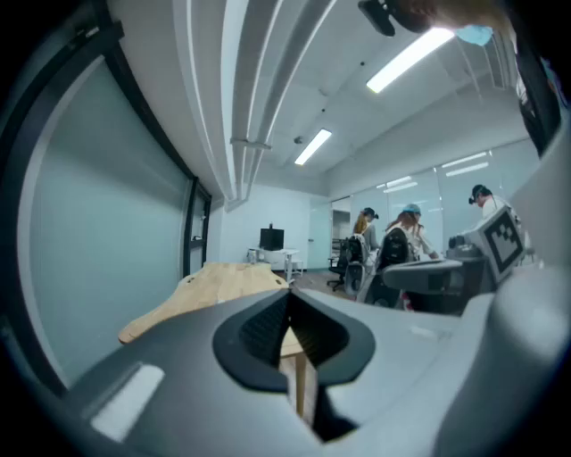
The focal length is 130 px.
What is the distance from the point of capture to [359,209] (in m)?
3.322

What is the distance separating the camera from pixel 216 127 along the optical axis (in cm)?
96.4

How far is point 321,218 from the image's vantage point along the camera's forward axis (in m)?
4.374

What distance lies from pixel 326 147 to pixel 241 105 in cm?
305.1

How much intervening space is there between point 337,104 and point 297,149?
5.144ft

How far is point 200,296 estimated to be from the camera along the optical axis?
0.624 m

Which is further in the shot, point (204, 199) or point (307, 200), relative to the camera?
point (307, 200)

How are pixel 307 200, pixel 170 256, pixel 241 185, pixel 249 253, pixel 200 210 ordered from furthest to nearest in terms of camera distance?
1. pixel 307 200
2. pixel 249 253
3. pixel 241 185
4. pixel 200 210
5. pixel 170 256

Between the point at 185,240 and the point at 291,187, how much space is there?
3.291 m

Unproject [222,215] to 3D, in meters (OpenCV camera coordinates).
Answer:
(-1.245, -0.169, 2.424)

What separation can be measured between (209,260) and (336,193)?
3.985m

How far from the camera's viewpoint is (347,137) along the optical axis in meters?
2.735

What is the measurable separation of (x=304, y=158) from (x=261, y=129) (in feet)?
6.735

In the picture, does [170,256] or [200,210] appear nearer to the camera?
[170,256]

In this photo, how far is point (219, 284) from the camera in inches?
33.70

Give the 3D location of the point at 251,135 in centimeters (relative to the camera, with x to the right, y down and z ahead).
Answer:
(-80.9, -198.1, 261.3)

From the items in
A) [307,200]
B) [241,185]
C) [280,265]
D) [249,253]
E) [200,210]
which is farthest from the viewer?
[307,200]

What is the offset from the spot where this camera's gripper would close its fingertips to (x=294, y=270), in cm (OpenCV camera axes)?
(20.2, 127.4, 366.7)

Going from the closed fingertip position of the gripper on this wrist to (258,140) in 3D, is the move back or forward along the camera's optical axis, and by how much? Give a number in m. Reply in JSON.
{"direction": "forward", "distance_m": 1.070}

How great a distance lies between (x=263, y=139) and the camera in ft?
3.814

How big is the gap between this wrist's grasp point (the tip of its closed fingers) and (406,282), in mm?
135

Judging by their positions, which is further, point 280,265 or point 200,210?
point 280,265

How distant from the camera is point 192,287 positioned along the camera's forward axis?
0.707 meters

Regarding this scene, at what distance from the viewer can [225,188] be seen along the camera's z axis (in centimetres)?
251.5

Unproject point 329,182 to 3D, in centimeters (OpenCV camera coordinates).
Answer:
(148.3, -147.9, 451.8)

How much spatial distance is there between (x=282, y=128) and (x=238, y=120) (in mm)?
2069

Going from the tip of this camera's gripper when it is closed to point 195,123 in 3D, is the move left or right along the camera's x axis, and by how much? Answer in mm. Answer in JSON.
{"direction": "left", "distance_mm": 607}
